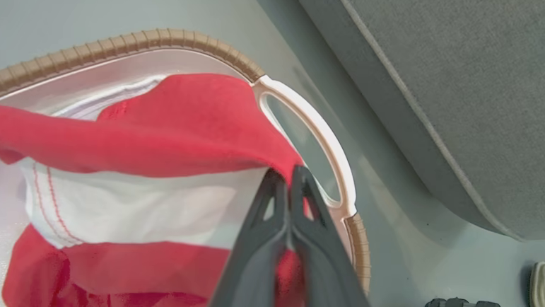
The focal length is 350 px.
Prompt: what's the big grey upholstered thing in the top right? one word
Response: Furniture

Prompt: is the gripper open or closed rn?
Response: Closed, or nearly so, at the red fabric.

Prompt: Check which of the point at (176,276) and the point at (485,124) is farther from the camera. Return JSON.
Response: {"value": "point at (485,124)"}

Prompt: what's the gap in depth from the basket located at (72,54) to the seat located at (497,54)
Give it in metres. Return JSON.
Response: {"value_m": 0.091}

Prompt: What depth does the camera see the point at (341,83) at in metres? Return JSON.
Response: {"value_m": 0.473}

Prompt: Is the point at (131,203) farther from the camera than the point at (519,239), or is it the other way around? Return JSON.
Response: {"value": "point at (519,239)"}

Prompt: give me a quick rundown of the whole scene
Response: The view looks down at a pale basket with a tan, woven-look rim and a white loop handle, sitting on a grey-green floor. Red and white fabric is inside, with the dark gripper's tips at a raised red fold. A grey upholstered piece of furniture is at the upper right, and part of a dark object shows at the bottom edge.

